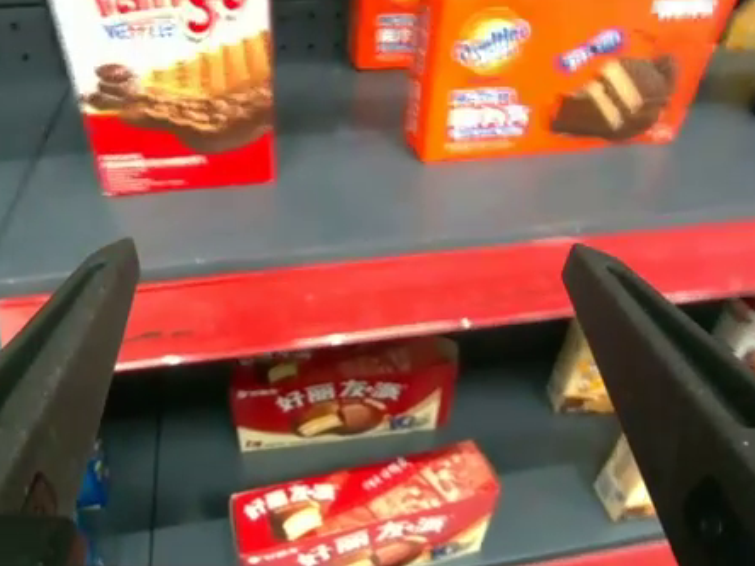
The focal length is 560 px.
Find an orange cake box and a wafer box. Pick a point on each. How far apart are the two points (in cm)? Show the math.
Orange cake box: pixel (556, 65), depth ≈ 31.3 cm
Wafer box: pixel (174, 73), depth ≈ 27.8 cm
Offset in the image plane ≈ 20.9 cm
Depth offset = 31.3 − 27.8 = 3.5 cm
Distance = √(offset in the image plane² + depth offset²) = √(20.9² + 3.5²) = 21.2 cm
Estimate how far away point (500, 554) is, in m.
0.551
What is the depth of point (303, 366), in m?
0.599
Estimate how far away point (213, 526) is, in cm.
57.7
